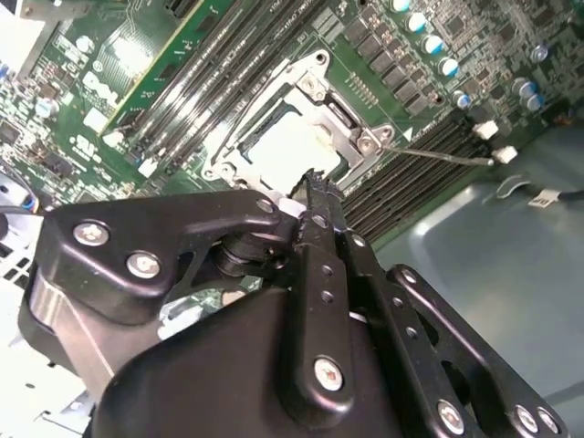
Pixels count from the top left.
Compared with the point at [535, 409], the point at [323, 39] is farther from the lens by 0.100 m.
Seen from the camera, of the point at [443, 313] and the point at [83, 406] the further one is the point at [83, 406].
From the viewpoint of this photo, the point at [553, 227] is 0.170 m away.
